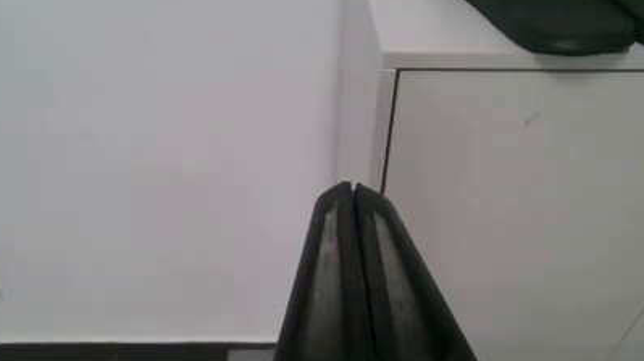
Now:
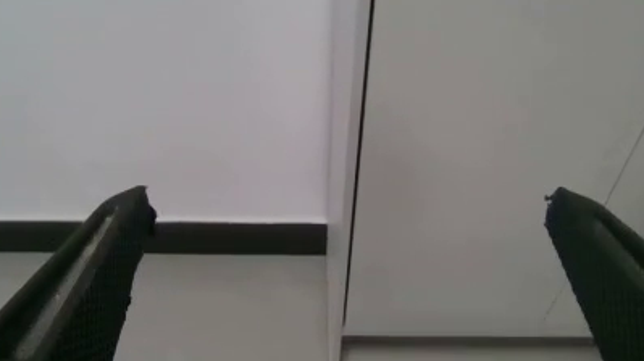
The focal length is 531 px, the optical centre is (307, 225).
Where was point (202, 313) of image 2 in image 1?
out of view
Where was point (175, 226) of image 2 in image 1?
[185, 346]
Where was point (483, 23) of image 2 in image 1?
[463, 319]
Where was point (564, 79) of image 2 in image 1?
[532, 346]
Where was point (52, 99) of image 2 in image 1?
[74, 255]
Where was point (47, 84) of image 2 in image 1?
[70, 244]
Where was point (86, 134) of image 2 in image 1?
[104, 279]
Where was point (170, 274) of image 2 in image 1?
out of view
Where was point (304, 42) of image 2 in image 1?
[306, 216]
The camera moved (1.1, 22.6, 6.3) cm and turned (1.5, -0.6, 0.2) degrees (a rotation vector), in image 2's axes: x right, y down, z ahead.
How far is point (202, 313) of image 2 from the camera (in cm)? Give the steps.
Same point in image 1: out of view, so can't triangulate
Estimated depth: about 78.6 cm
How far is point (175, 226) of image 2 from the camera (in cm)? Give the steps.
Same point in image 1: (185, 346)
Lens distortion: small
With the camera's turn undone = (185, 346) rotated by (-1.5, 0.6, -0.2) degrees = (191, 361)
Shift in y = 361 - 226 = 135 px
Pixels from centre = 361 - 225 = 136 px
Depth = (focal length * move down - pixels from centre * move ahead) / shift = (531 * 22.6 - 136 * 6.3) / 135 = (12000.6 - 856.8) / 135 = 11143.8 / 135 = 82.5 cm
